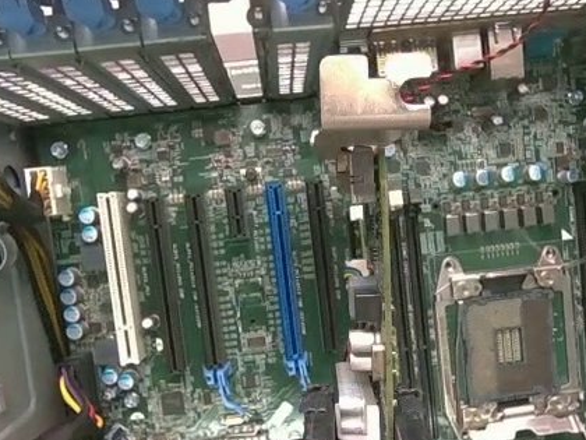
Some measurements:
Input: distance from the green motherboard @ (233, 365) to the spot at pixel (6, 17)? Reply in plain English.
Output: It's about 0.188 meters.
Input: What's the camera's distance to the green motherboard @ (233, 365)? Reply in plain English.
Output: Roughly 0.286 meters.
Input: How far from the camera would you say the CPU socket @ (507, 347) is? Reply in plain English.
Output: It's 0.287 meters away.
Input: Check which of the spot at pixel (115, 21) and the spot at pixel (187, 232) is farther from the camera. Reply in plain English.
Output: The spot at pixel (187, 232) is the farther one.
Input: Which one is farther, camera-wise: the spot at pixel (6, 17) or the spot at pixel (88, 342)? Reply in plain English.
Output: Looks like the spot at pixel (88, 342).
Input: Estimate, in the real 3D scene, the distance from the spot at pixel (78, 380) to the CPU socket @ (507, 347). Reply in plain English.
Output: It's about 0.218 meters.
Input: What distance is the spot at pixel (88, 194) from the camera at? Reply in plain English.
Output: 0.284 meters or so.
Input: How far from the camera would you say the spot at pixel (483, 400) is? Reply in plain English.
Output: Close to 0.285 meters.
